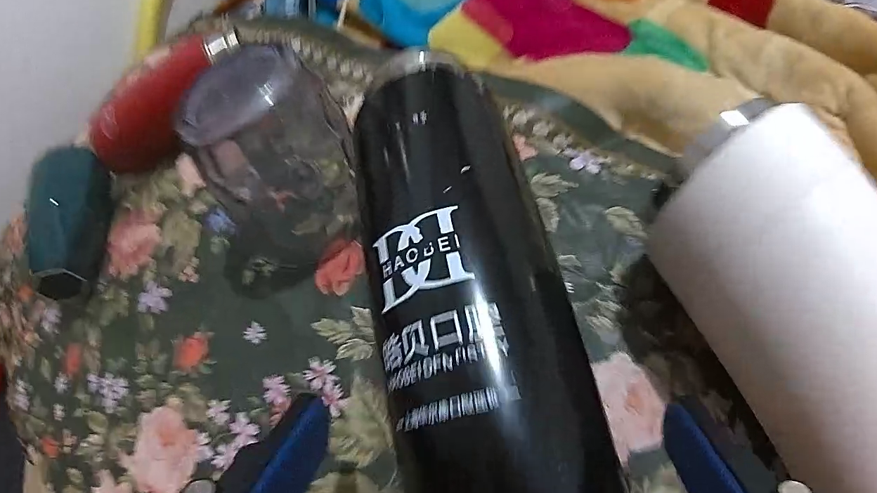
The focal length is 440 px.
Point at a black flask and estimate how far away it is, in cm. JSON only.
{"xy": [478, 312], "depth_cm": 10.8}
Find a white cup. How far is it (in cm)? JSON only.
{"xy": [815, 312], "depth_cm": 9.4}
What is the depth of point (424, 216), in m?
0.121
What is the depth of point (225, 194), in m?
0.144
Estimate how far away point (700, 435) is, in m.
0.085
